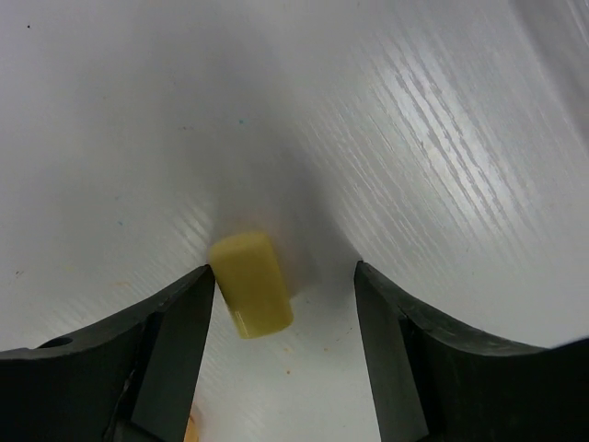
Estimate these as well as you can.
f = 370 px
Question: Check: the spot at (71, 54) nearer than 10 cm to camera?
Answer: nope

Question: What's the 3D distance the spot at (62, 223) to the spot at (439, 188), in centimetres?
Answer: around 15.2 cm

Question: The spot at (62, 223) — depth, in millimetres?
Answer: around 148 mm

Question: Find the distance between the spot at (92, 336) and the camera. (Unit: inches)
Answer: around 3.0 in

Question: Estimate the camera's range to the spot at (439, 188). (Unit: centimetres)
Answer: around 13.9 cm

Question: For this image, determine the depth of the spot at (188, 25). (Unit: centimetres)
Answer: around 12.2 cm

